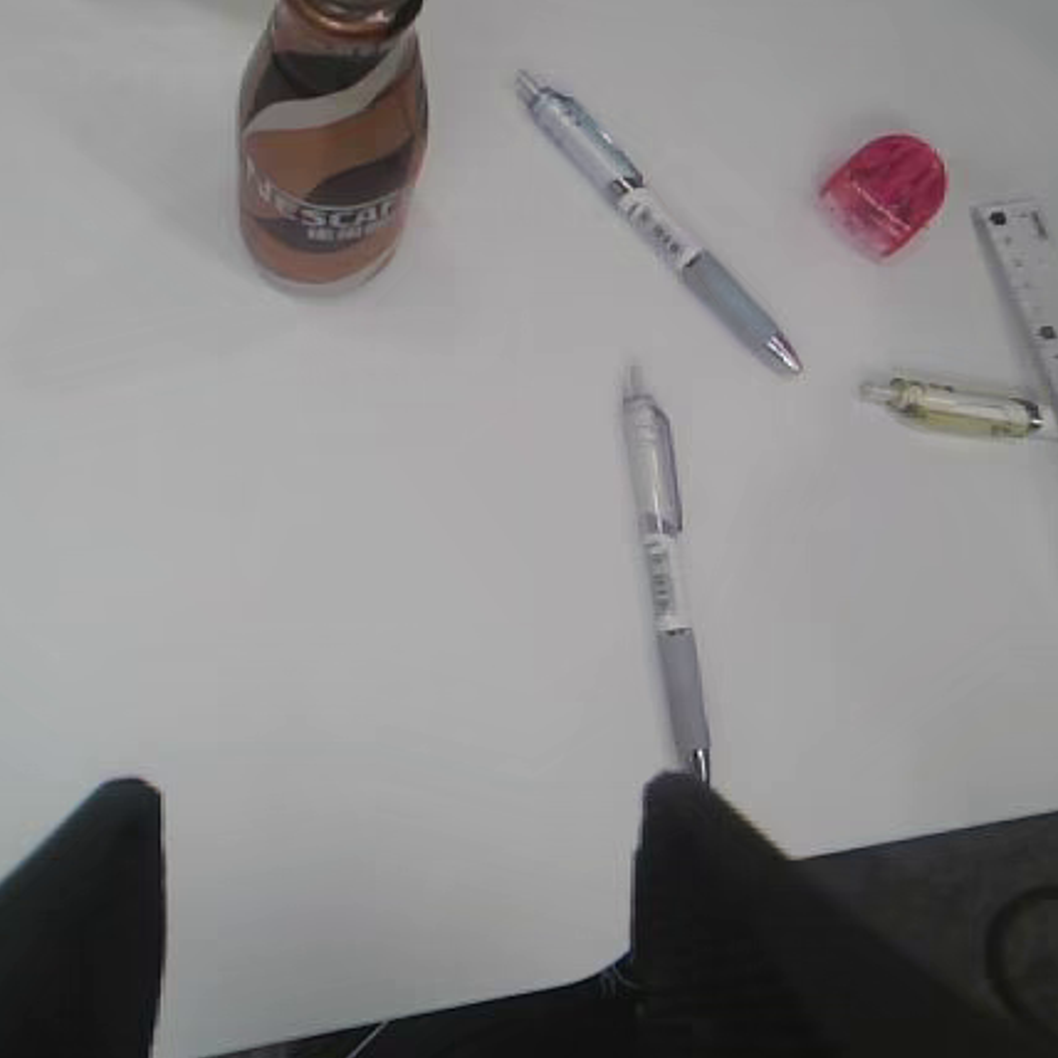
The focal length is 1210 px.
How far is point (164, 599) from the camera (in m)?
0.40
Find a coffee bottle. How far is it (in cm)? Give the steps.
Position in the image: (334, 124)
Edge pixels: (241, 140), (426, 140)
Apparent size = 426 - 241 = 185 px
Real size ≈ 5.4 cm
Distance from the camera = focal length * real size / apparent size = 1210 * 5.4 / 185 = 35.3 cm
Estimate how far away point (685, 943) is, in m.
0.10
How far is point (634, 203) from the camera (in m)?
0.44
